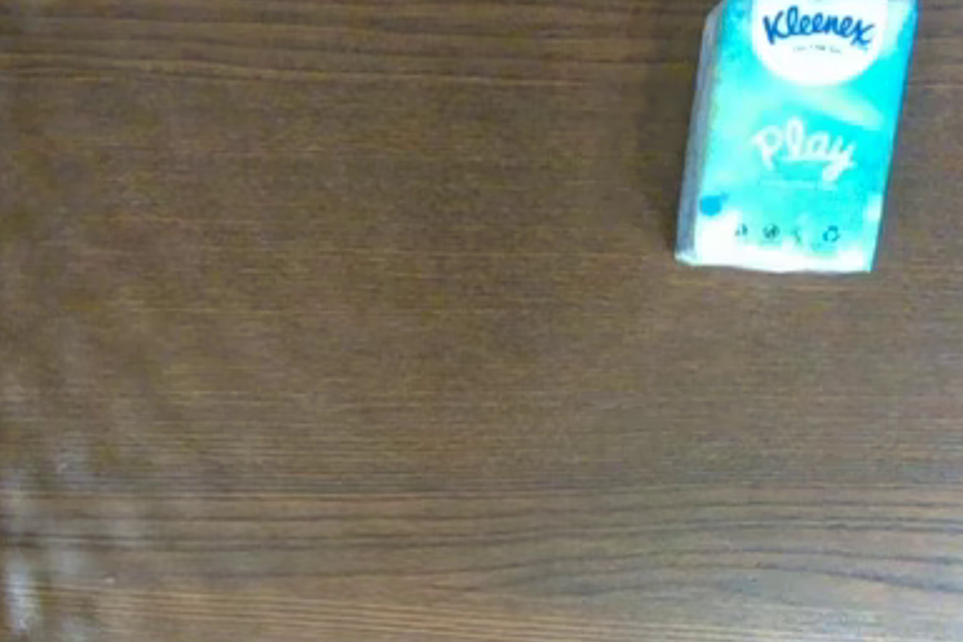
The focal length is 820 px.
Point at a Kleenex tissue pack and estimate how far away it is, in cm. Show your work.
Pixel: (808, 51)
Opposite edges: (692, 115), (891, 142)
Span in the image = √((891 − 692)² + (142 − 115)²) = 201 px
Physical span ≈ 5.5 cm
Depth = focal length × physical span ÷ span in the image = 820 × 5.5 ÷ 201 = 22.4 cm
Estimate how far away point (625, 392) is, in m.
0.275
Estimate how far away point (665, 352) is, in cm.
27.1
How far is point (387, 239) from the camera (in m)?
0.272
